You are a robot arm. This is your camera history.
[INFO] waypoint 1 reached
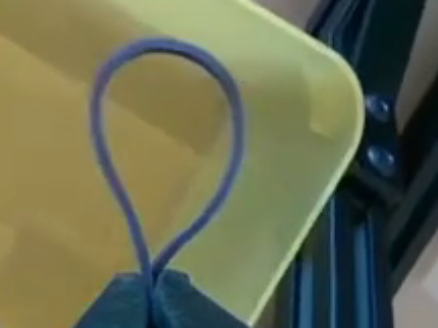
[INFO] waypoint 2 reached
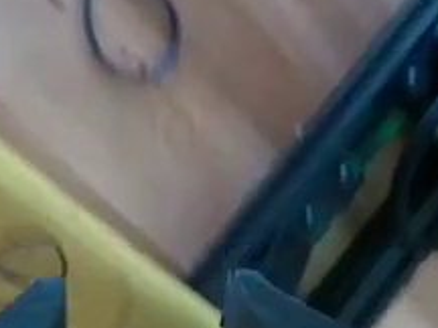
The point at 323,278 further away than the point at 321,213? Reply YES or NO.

YES

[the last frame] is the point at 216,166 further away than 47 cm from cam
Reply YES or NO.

NO

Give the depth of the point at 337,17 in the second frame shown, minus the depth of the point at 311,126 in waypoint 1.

8.2 cm

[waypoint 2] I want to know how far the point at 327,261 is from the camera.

Approximately 28.8 cm

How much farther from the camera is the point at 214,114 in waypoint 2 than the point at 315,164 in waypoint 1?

6.6 cm

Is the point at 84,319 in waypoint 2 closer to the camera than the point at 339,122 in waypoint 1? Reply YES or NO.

NO

